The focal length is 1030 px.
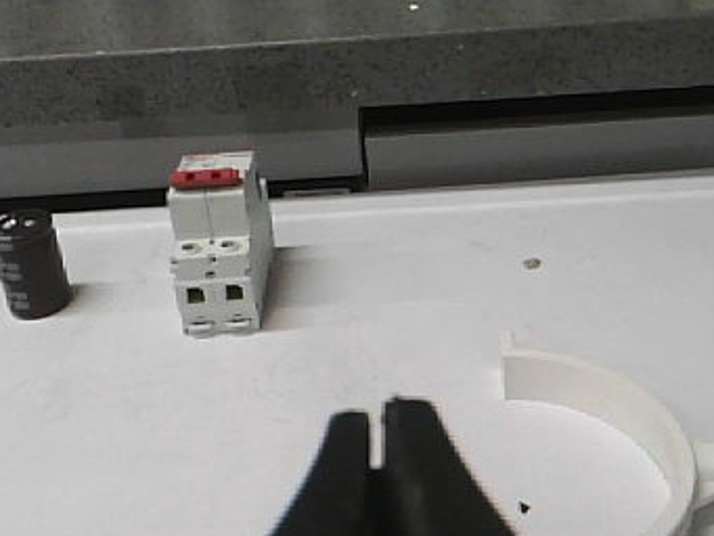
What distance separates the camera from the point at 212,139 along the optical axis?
0.570m

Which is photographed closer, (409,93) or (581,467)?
(581,467)

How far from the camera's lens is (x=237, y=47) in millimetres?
540

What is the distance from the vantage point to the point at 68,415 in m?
0.436

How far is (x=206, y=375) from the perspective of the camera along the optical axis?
0.452 meters

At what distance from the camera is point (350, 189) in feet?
1.930

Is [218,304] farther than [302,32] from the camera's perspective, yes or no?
No

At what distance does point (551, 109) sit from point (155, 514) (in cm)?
31.9

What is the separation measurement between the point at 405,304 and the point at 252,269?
0.247ft

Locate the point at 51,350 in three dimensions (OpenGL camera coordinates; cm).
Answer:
(-14.0, -3.7, -47.9)

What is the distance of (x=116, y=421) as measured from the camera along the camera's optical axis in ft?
1.411

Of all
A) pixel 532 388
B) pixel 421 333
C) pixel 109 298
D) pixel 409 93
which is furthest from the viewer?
pixel 409 93

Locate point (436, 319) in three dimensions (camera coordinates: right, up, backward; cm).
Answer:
(3.7, -2.3, -47.4)

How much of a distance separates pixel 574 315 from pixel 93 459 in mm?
216

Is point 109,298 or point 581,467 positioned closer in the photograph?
point 581,467

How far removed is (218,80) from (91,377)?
179 millimetres

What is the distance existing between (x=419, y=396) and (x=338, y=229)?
6.06 inches

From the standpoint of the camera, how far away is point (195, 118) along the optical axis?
0.564 meters

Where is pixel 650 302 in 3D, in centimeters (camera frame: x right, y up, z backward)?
(13.4, -1.6, -47.0)

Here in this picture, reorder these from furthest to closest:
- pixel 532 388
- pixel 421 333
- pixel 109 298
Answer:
pixel 109 298, pixel 421 333, pixel 532 388

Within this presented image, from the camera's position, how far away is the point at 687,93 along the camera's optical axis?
1.867 feet

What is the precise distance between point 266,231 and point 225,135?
0.279ft

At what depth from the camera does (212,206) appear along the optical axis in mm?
461
